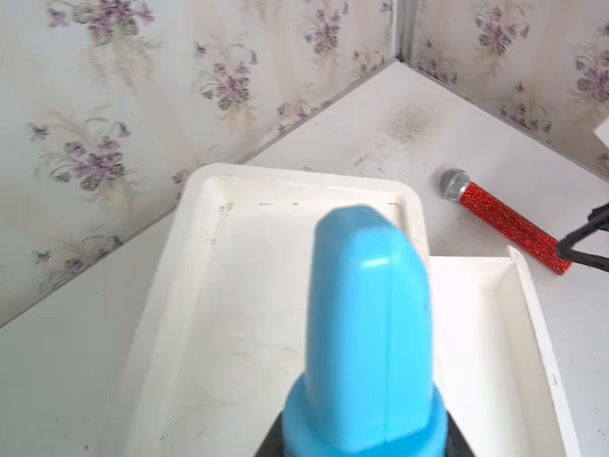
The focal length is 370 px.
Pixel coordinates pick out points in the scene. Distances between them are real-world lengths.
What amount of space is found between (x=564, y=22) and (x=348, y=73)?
0.429 m

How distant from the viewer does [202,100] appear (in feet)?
2.119

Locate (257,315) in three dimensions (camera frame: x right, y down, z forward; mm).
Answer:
(-32, 61, 291)

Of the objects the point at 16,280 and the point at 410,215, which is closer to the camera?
the point at 410,215

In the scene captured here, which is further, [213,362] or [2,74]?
[2,74]

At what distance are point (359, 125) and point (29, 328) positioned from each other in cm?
61.0

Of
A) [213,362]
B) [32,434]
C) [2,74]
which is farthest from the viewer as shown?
[32,434]

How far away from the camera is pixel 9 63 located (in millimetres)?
477

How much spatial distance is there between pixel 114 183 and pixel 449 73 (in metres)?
0.715

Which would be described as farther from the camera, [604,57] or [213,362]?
[604,57]

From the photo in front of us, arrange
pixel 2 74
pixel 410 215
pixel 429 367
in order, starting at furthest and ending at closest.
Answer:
pixel 2 74 → pixel 410 215 → pixel 429 367

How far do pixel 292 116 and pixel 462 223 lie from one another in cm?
40.7

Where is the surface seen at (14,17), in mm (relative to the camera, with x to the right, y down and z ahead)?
(-307, -216, 457)

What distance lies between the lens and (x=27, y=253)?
0.606 meters

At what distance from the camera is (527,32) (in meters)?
0.630

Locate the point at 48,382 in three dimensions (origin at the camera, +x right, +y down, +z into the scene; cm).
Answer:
(-32.7, 18.8, 55.6)

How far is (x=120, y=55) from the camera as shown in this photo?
1.768 feet

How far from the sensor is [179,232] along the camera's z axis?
30.9 cm

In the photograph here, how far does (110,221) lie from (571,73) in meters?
0.838

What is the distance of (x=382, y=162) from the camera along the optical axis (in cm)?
67.7

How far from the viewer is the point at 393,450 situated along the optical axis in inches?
2.53

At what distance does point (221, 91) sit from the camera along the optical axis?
25.92 inches

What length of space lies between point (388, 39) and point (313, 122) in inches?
11.47
